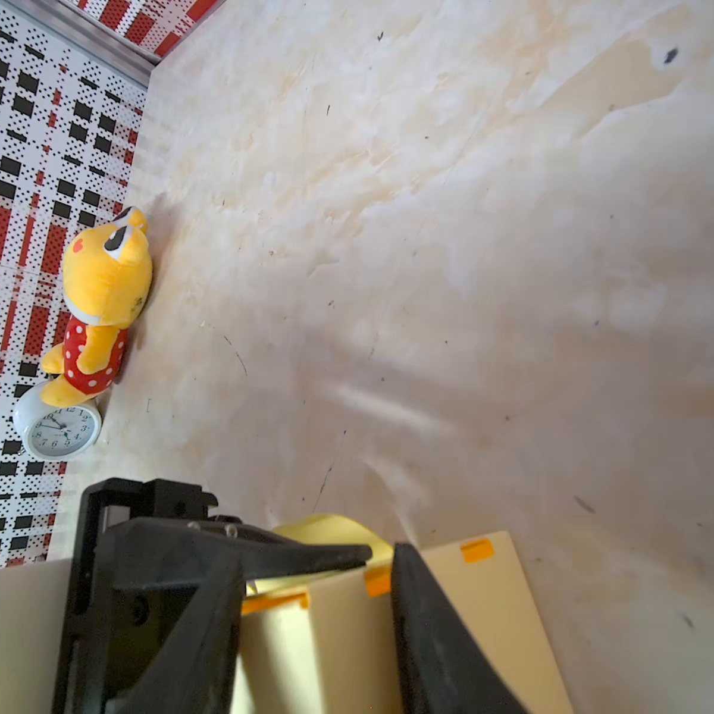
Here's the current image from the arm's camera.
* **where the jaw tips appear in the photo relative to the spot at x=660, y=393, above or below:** below
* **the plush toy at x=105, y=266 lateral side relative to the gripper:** left
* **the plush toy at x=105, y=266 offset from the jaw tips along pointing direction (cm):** 32.0
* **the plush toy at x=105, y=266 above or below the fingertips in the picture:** above
